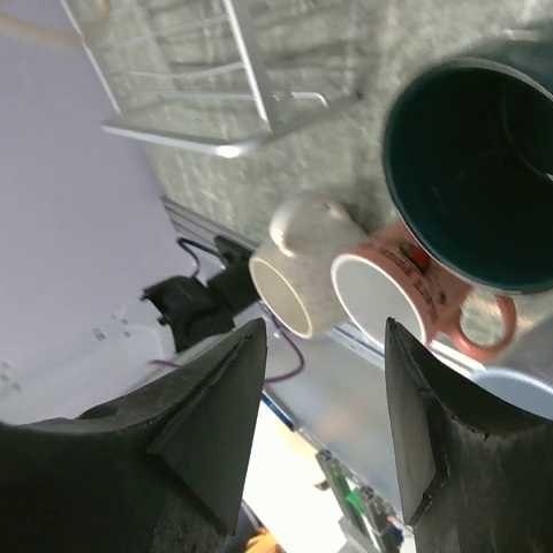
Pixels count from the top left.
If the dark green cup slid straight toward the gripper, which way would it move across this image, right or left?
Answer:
left
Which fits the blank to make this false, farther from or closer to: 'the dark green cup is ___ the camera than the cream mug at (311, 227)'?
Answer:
farther from
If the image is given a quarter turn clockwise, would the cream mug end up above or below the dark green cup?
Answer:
above
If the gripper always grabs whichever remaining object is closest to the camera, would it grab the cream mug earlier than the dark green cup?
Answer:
no
